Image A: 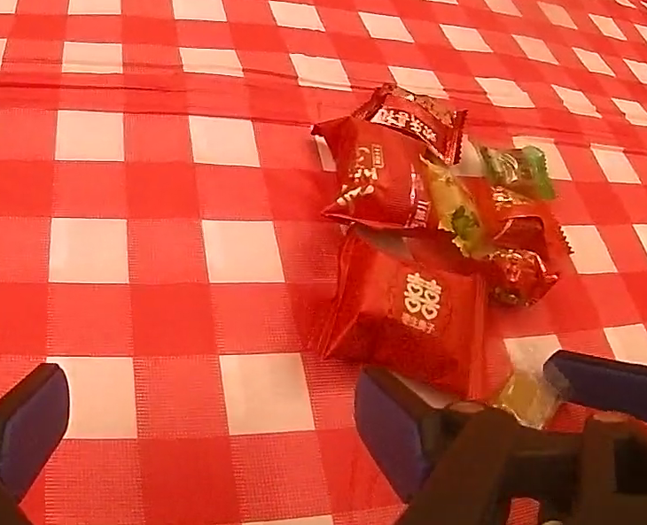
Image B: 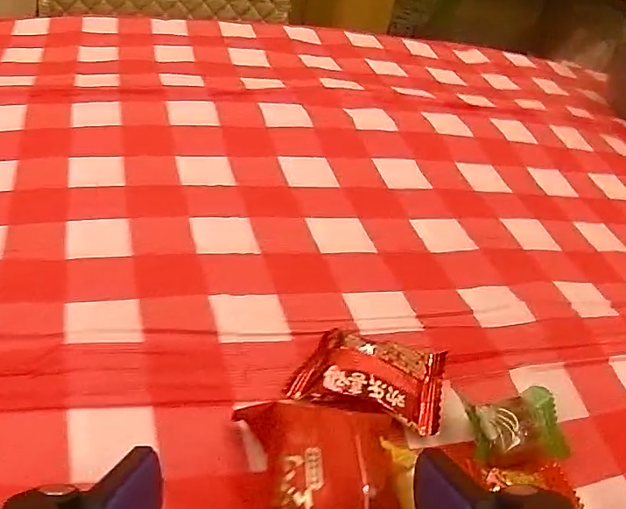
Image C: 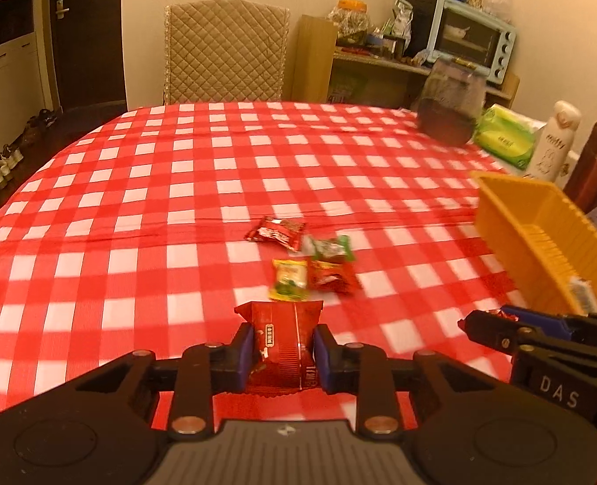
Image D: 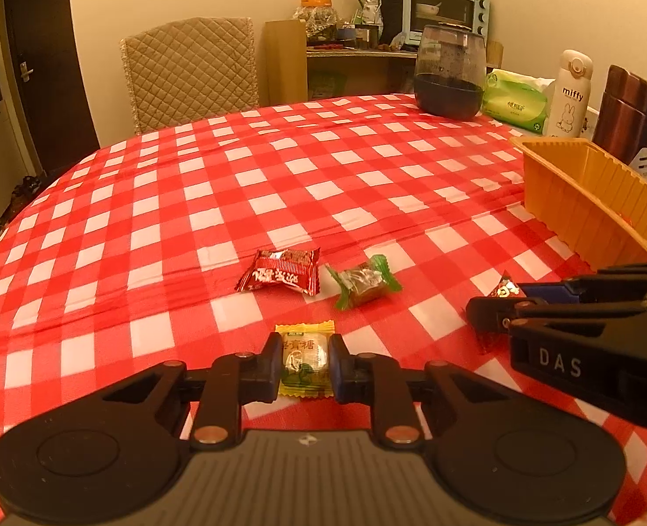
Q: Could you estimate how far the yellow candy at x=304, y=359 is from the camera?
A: 13.2 cm.
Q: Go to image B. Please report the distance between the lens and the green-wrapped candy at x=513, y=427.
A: 21.3 cm.
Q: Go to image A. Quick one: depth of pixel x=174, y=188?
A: 24.8 cm.
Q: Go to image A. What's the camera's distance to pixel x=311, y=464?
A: 19.9 cm.
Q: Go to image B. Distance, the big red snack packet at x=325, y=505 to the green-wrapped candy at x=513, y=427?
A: 8.4 cm.
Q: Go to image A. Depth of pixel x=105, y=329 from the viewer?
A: 20.6 cm.
